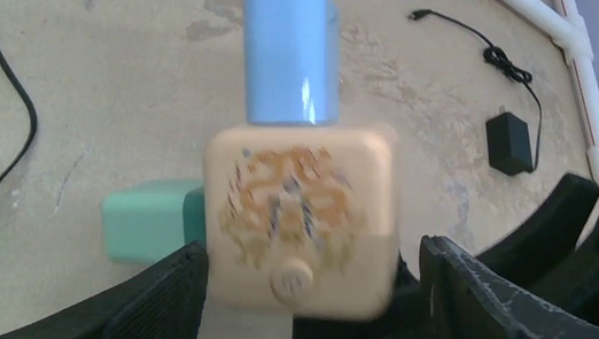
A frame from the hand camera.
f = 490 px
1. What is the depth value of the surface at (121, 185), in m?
The surface at (121, 185) sits about 0.247 meters away.
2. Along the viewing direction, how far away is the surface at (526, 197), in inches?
Its depth is about 18.0 inches.
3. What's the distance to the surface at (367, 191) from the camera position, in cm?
Close to 13.7 centimeters.
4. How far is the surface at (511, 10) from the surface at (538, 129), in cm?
16.2 centimeters
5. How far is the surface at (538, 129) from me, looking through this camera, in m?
Somewhere near 0.519 meters.
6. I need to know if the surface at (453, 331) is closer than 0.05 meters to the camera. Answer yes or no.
No.
